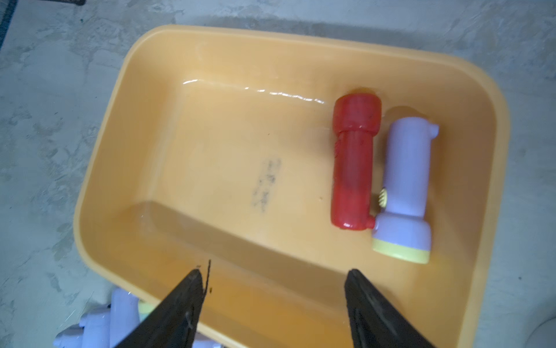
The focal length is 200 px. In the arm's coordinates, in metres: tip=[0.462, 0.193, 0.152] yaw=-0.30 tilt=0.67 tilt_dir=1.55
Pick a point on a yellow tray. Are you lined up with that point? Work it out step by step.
Yellow tray: at (207, 181)
Where the gripper would land, going straight down: (300, 242)
Error right in the image ≈ -0.119 m
Error up in the image ≈ 0.067 m
Image right, in the arm's axes = (cos(yaw), sin(yaw)) = (cos(-0.30), sin(-0.30)) = (0.955, -0.296)
Image up, in the arm's axes = (-sin(yaw), cos(yaw)) = (0.296, 0.955)
Move = error right × image right + error up × image up = -0.119 × (0.955, -0.296) + 0.067 × (0.296, 0.955) = (-0.094, 0.099) m
New position = tip + move = (0.462, 0.193) + (-0.094, 0.099) = (0.368, 0.292) m
Length of the move = √((-0.094)² + 0.099²) = 0.137 m
Lined up (within 0.02 m)? 0.137 ≥ 0.02, so no
